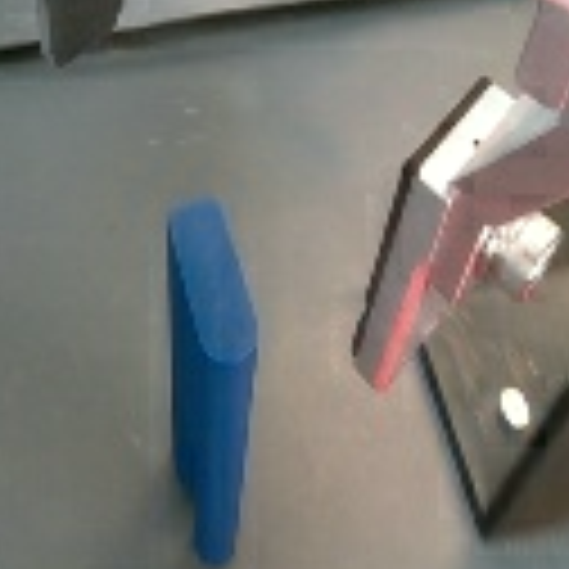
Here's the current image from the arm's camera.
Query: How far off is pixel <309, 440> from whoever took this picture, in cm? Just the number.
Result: 27.4
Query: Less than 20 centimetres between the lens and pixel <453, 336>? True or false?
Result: False
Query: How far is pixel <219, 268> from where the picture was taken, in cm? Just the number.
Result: 17.9
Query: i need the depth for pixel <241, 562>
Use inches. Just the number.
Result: 9.8
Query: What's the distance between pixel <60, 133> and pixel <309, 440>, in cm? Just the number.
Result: 16.5
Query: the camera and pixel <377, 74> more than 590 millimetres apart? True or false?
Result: False
